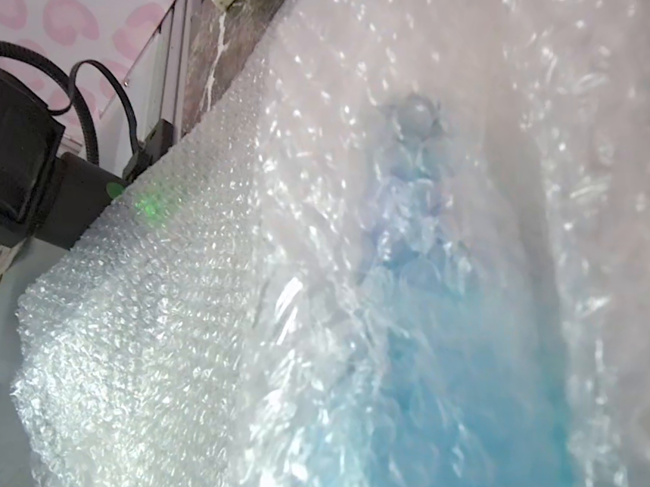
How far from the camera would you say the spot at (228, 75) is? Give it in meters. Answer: The spot at (228, 75) sits about 0.422 m away.
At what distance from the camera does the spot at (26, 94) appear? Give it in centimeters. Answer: Close to 37.8 cm.
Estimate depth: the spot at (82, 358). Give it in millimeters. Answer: It's about 349 mm away.
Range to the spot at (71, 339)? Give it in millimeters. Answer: About 364 mm.
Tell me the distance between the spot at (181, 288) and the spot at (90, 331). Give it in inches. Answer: That's roughly 3.5 in.
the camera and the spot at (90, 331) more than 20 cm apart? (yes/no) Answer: yes
